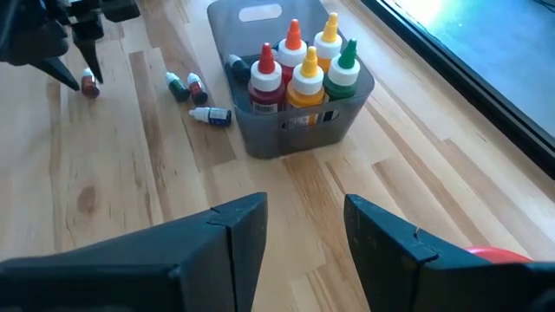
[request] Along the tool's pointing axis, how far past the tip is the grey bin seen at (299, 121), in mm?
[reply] 156
